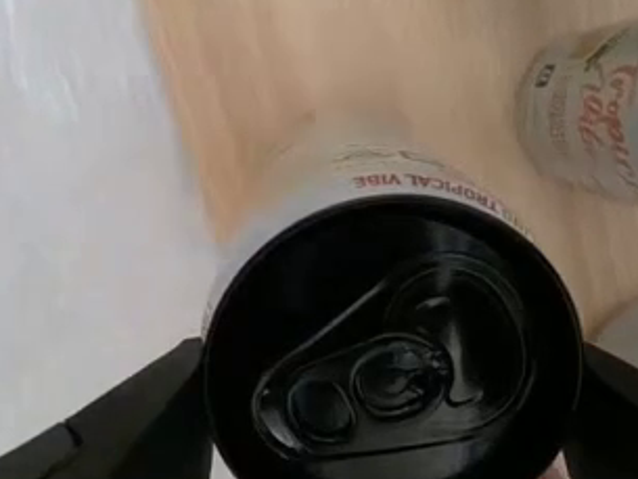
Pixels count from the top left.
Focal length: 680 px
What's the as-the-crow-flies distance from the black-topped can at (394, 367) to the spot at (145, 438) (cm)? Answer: Approximately 3.8 cm.
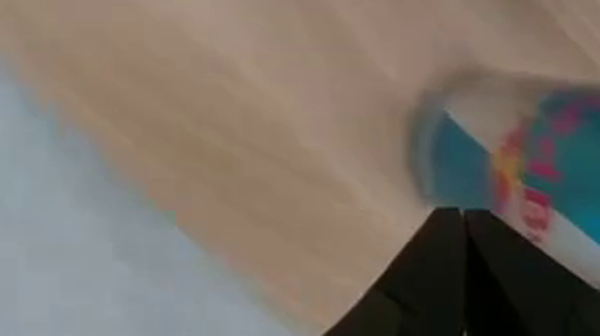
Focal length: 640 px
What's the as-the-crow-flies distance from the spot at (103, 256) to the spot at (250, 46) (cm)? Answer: Approximately 7.7 cm.
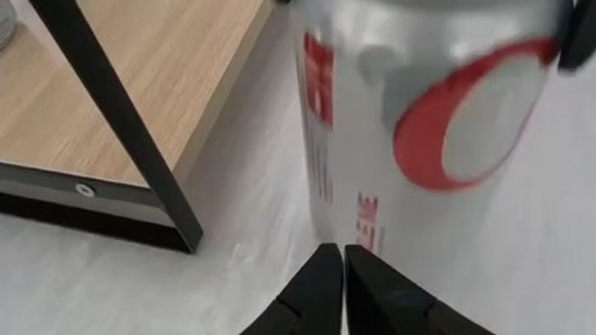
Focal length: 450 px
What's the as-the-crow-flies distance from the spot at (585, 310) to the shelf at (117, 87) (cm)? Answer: Approximately 18.6 cm.
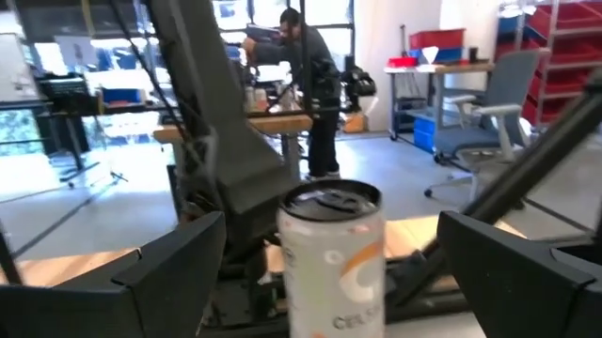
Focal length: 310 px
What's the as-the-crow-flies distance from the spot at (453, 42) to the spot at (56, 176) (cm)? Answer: Approximately 446.7 cm.
